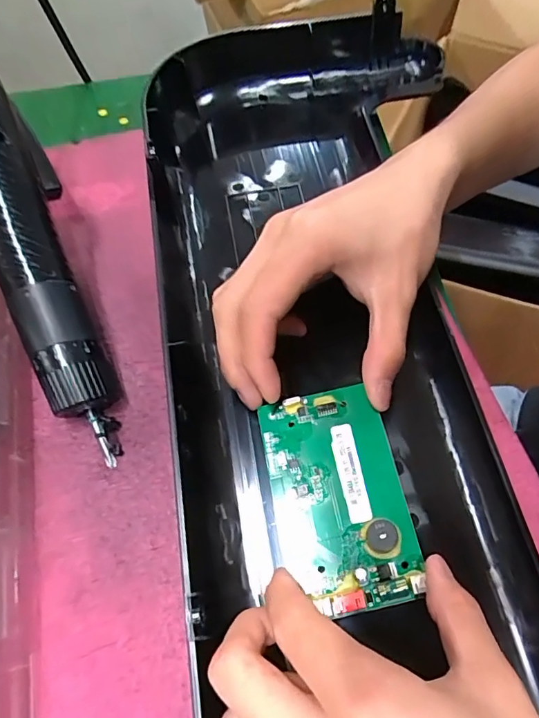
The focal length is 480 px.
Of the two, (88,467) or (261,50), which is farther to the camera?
(261,50)

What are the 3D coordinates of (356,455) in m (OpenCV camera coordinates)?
(0.043, 0.049, 0.225)

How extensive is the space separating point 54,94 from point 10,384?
278 millimetres

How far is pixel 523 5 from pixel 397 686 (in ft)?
4.616

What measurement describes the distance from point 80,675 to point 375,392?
0.594ft

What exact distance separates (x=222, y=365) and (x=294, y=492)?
0.237 feet

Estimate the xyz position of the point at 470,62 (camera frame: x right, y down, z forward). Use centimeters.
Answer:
(38.5, -54.0, 94.6)

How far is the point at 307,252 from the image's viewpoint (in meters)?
0.218

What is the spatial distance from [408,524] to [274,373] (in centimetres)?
9.4

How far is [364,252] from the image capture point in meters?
0.227

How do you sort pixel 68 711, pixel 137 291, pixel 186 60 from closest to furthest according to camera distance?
pixel 68 711 → pixel 137 291 → pixel 186 60

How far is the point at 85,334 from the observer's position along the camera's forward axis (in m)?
0.260

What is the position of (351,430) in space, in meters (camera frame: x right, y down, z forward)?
(0.042, 0.038, 0.231)

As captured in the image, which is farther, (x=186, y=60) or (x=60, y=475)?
(x=186, y=60)

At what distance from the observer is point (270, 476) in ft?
0.758

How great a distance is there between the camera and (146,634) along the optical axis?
203 millimetres

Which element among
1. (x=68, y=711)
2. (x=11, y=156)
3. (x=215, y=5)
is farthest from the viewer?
(x=215, y=5)

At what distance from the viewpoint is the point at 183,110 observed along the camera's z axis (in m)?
0.365

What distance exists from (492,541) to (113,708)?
0.178 metres

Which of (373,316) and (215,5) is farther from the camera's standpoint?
(215,5)

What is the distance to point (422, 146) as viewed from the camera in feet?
0.878

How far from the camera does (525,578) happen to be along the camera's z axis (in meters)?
0.189

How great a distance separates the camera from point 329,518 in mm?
210
